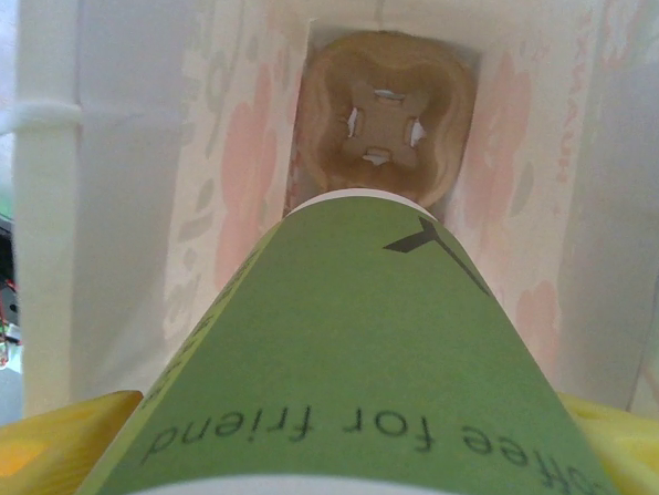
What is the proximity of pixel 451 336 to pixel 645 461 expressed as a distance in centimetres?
4.2

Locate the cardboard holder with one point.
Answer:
[387, 126]

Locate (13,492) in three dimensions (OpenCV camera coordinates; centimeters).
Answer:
(-4.2, 3.2, 5.6)

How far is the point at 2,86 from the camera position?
1.089ft

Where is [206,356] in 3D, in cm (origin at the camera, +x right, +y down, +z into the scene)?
(-1.7, 1.5, 6.0)

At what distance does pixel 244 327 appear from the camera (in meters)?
0.06

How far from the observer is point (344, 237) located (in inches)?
3.36

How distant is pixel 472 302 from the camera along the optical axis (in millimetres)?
70

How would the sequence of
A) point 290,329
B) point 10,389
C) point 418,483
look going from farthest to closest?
1. point 10,389
2. point 290,329
3. point 418,483

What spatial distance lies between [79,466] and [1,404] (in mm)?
446

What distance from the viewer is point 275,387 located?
49 mm

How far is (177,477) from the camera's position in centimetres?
4.1

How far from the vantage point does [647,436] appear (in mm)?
70

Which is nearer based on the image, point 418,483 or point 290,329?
point 418,483

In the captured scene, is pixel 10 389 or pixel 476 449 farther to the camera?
pixel 10 389

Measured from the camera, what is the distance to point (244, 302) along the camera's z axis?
0.07 metres

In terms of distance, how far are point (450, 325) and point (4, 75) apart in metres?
0.41

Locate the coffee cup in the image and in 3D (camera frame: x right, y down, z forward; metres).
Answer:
[352,347], at (0.003, 0.012, 0.054)

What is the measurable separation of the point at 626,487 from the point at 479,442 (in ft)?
0.10
